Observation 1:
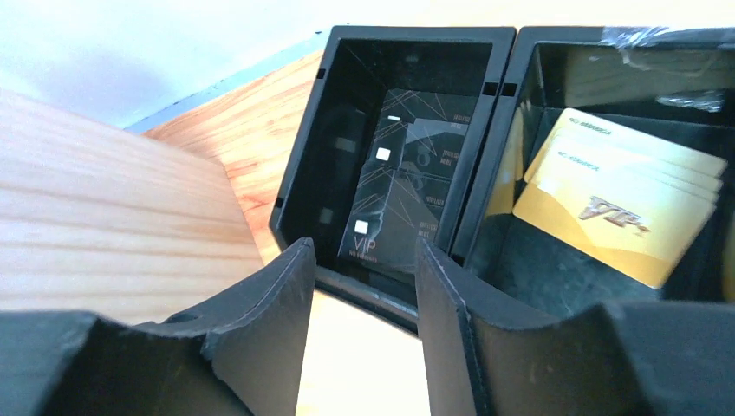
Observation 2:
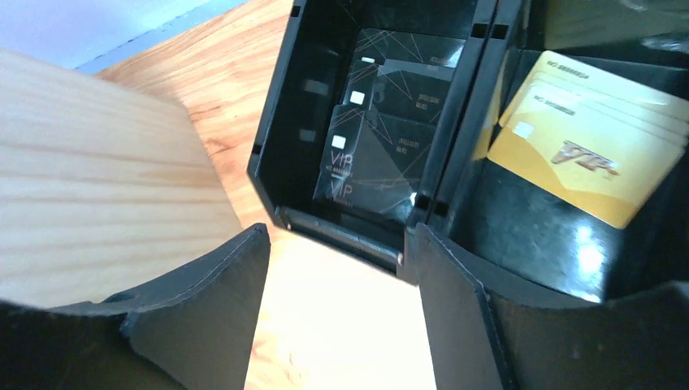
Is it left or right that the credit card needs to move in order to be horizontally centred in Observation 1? Left.
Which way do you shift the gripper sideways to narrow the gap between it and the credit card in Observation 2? Right.
